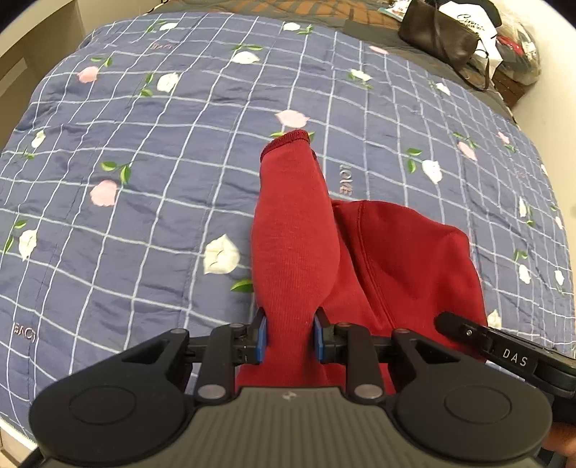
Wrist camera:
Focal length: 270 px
The photo places pixel [348, 181] at a depth of 37 centimeters.
The photo places pixel [379, 137] at a depth of 41 centimeters.
The photo places pixel [167, 369] at a depth of 7 centimeters.
The photo places pixel [97, 112] at a depth of 34 centimeters.
The photo places pixel [465, 70] at a depth of 70 centimeters.
The photo places pixel [305, 265] at a depth of 15 centimeters.
The camera sees pixel [315, 201] at a depth of 16 centimeters.
